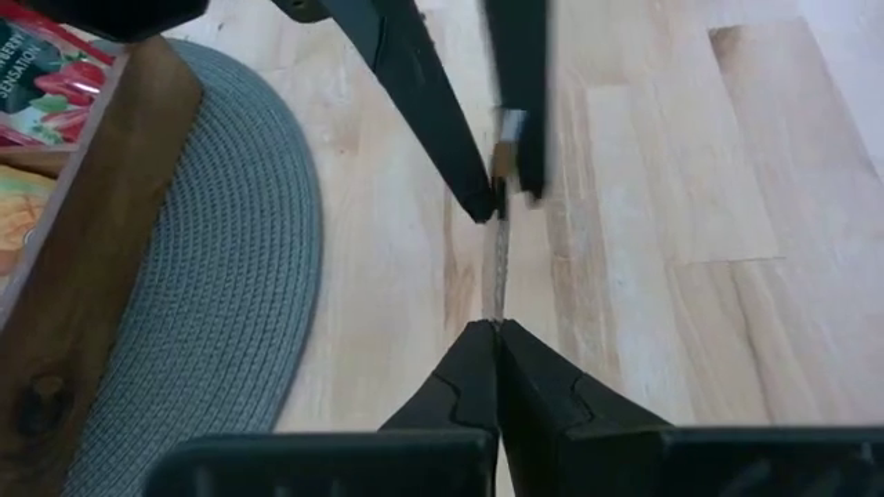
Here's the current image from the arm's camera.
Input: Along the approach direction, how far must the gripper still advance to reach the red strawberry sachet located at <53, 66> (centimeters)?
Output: Approximately 14.3 cm
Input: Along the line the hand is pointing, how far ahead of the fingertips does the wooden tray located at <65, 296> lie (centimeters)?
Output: Approximately 7.5 cm
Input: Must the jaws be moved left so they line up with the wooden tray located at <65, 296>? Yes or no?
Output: Yes
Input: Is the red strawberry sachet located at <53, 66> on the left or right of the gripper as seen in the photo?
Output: Left
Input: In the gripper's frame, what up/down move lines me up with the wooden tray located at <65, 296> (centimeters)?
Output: Down: 2.7 cm
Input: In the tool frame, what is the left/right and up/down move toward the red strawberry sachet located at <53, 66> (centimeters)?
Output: Left: 20.7 cm and up: 6.7 cm
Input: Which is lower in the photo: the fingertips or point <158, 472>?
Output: Point <158, 472>
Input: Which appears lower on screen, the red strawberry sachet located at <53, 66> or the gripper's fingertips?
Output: The gripper's fingertips
